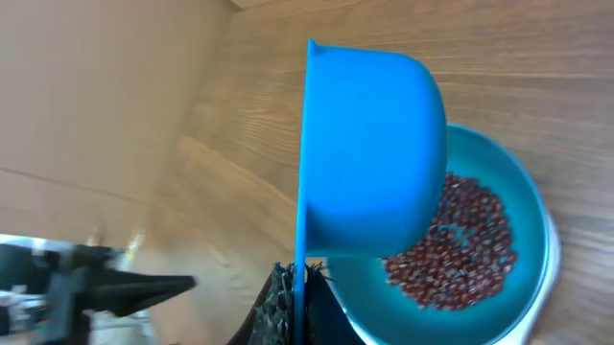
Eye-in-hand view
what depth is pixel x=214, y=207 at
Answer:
25.3 inches.
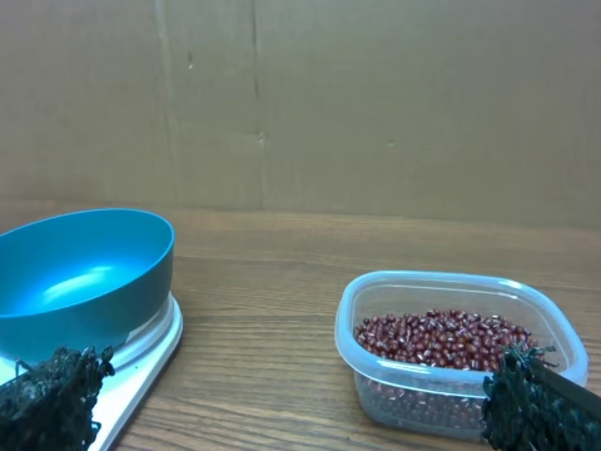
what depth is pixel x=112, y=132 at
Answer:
25.4 inches.
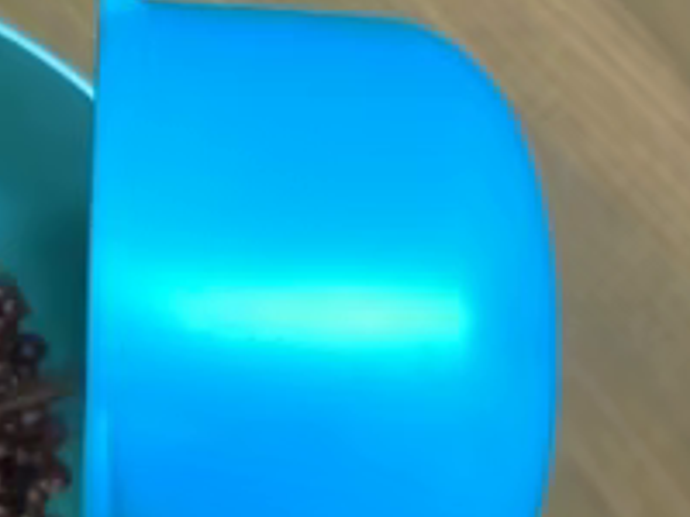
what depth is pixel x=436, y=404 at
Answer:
3.9 inches.
